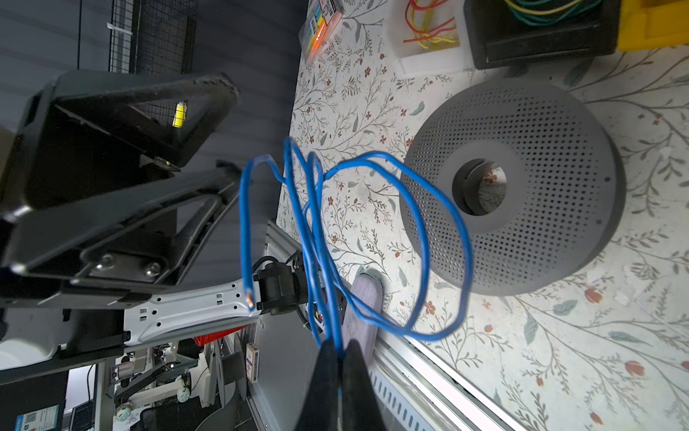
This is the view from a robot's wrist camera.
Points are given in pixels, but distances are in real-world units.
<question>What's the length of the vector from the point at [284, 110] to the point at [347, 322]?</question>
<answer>about 56.6 centimetres</answer>
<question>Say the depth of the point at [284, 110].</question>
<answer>about 75.7 centimetres</answer>
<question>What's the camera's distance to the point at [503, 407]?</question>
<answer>about 31.4 centimetres</answer>
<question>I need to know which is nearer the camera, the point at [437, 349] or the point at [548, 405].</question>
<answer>the point at [548, 405]</answer>
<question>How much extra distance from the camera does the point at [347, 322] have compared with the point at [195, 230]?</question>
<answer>about 34.4 centimetres</answer>
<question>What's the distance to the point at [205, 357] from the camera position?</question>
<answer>about 126.4 centimetres</answer>
